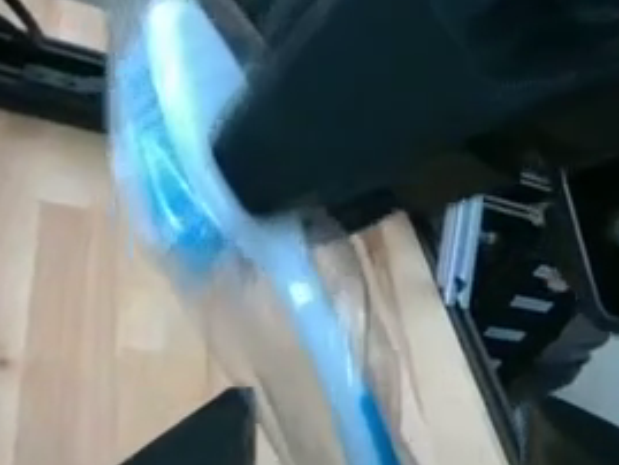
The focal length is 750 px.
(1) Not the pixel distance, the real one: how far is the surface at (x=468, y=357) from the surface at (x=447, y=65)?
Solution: 42.2 cm
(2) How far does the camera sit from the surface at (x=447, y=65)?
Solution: 9.5 cm
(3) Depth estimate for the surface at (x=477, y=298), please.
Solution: 67.9 cm
